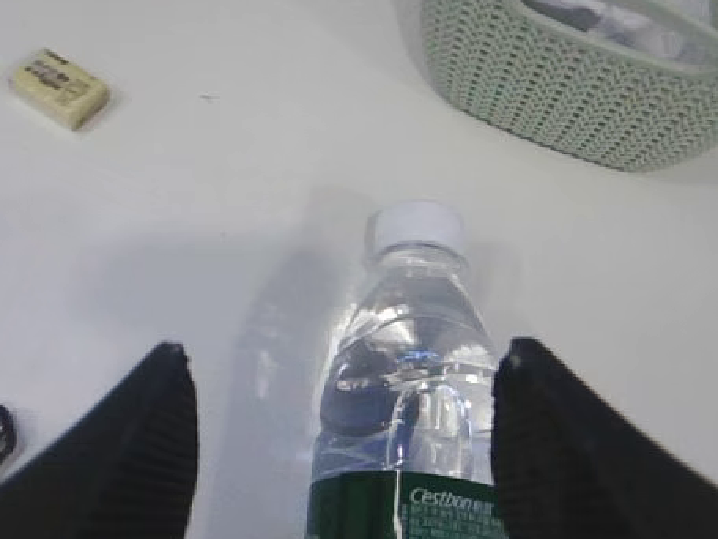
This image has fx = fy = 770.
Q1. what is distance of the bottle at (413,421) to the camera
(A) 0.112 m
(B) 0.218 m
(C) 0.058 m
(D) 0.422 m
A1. B

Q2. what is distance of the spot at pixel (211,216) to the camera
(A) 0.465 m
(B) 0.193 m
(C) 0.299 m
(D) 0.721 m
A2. C

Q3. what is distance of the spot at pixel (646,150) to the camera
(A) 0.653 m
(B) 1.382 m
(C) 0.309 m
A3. C

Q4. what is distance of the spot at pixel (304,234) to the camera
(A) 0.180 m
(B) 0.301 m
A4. B

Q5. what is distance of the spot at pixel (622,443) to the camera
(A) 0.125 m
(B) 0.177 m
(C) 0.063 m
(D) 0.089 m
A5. D

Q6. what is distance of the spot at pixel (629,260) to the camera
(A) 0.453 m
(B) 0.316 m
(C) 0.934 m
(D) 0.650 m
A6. B

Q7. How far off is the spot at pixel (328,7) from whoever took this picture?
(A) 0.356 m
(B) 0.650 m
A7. A

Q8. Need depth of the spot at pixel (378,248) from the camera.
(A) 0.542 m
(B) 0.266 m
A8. B

